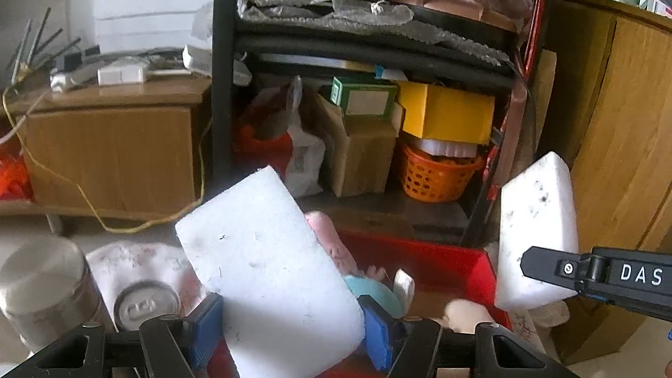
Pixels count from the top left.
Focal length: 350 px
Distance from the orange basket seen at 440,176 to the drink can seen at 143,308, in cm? approx. 69.5cm
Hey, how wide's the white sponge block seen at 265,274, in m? approx. 0.046m
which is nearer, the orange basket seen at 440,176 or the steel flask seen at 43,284 the steel flask
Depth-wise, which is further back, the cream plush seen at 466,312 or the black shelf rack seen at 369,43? the black shelf rack
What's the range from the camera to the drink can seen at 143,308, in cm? approx. 22.8cm
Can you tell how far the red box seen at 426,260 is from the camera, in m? approx. 0.381m
